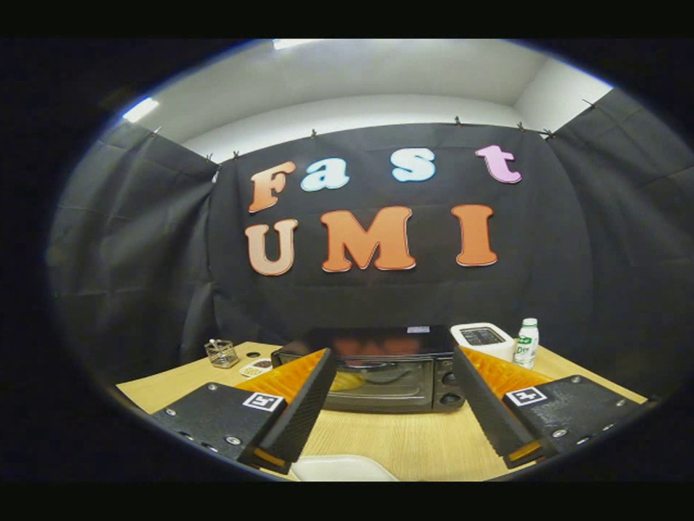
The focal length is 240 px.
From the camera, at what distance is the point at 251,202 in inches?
44.89

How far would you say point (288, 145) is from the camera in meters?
1.11

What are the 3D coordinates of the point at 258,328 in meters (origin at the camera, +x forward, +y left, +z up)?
(1.105, 0.466, -0.387)

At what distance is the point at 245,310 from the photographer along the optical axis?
1.12 m

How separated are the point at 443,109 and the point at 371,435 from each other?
86.04 inches

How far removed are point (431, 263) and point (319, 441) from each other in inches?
30.67

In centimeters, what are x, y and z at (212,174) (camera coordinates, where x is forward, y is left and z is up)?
(122.1, 88.2, 62.1)

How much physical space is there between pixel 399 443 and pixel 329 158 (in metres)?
1.20

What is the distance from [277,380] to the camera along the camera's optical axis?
103 millimetres

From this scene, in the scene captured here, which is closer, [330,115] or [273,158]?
[273,158]

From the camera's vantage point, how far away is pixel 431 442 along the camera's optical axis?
0.26 m

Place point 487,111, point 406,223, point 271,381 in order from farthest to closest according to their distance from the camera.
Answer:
point 487,111
point 406,223
point 271,381

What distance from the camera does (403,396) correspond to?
0.35 meters

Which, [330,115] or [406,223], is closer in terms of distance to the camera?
[406,223]

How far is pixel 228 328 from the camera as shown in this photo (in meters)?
1.11

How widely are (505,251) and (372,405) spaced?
81.3 centimetres

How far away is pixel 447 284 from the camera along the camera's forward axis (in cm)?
85.0
